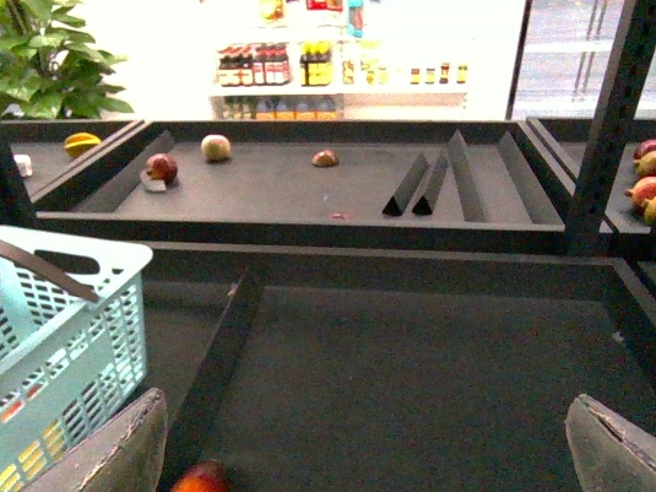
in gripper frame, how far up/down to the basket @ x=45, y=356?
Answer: 193 millimetres down
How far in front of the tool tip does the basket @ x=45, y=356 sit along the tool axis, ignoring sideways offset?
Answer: 276 millimetres
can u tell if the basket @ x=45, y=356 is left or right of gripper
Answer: left
